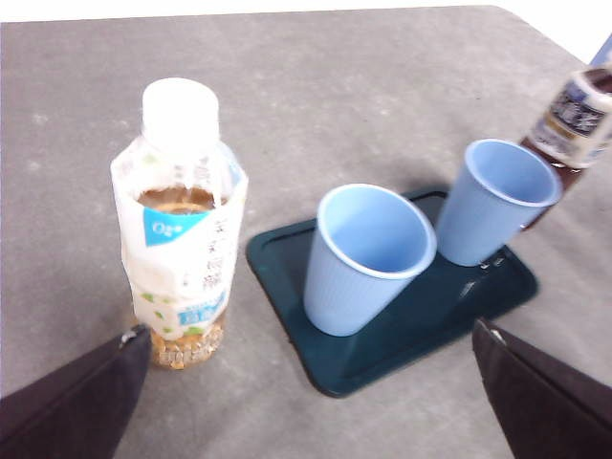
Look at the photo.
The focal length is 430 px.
The tray seen at (436, 310) is fixed. To meet it, should the bottle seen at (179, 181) go farther from the camera or closer to the camera? Reply with one of those two words.

farther

In the photo, does the bottle sit to the right or to the left of the fingertips?

left

For a robot that picked up the bottle, which way would it carry it to reach the tray seen at (436, 310), left or right in the frame?

right

